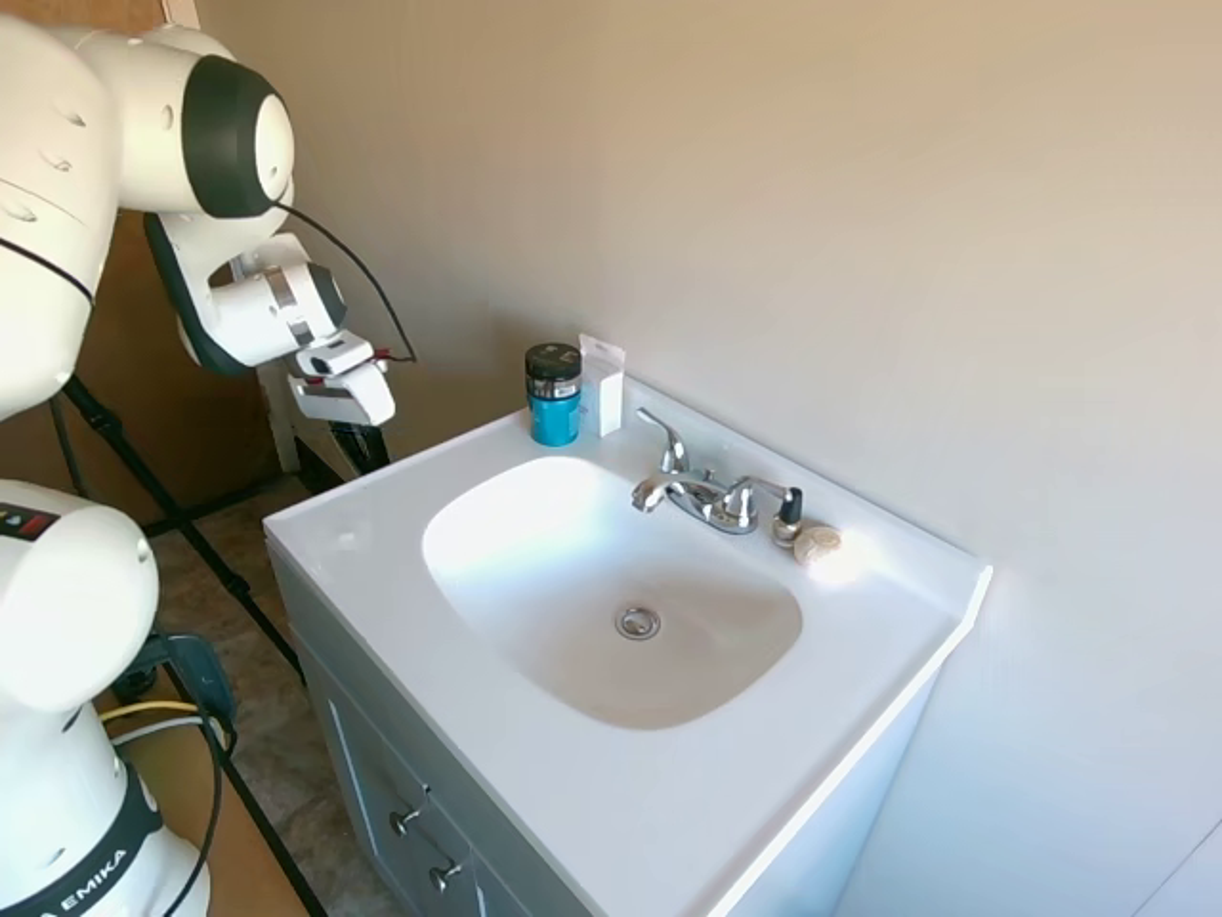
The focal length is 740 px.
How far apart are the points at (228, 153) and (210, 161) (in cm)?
1.2
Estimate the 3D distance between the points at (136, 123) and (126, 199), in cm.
5.7
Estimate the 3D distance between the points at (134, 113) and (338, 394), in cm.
55.4
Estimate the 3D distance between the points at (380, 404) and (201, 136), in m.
0.520
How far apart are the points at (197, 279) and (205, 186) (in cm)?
27.8
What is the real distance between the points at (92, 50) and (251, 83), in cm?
8.9
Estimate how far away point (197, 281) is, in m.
0.725
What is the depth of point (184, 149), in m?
0.464
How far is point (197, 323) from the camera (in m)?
0.781
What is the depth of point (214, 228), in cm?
65.7
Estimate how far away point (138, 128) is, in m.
0.457
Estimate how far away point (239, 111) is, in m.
0.470
